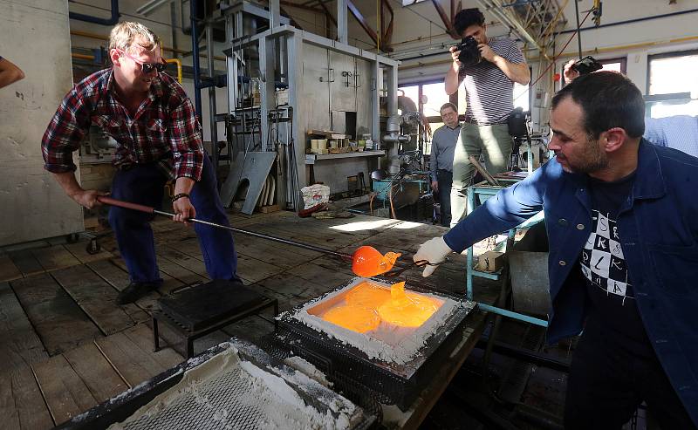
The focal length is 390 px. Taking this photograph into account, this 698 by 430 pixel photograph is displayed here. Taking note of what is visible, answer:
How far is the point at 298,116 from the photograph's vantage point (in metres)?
5.92

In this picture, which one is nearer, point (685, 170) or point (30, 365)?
point (685, 170)

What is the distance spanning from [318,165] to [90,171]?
3127mm

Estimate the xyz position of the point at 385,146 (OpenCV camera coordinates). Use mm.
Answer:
(735, -1398, 8000)

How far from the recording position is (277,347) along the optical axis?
1.67m

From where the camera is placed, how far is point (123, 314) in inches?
91.9

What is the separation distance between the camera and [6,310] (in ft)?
7.82

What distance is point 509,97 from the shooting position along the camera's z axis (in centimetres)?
335

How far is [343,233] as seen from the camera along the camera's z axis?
4.44 m

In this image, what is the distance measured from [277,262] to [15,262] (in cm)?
217

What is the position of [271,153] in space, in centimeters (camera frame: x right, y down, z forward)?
(-116, -91, 591)

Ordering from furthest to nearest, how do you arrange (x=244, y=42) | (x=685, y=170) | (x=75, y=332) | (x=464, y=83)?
1. (x=244, y=42)
2. (x=464, y=83)
3. (x=75, y=332)
4. (x=685, y=170)

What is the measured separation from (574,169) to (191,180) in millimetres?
1903

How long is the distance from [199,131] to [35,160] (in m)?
2.32

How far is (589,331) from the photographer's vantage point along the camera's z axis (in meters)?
1.51

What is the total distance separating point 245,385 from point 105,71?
193cm

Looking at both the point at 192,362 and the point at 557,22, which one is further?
the point at 557,22

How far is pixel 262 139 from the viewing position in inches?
241

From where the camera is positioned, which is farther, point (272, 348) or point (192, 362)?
point (272, 348)

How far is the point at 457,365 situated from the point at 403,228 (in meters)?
2.84

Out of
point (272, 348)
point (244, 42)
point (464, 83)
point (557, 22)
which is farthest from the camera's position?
point (557, 22)

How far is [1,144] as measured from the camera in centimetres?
346

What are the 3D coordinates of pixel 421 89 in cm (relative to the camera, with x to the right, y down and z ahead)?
(220, -379, 1188)
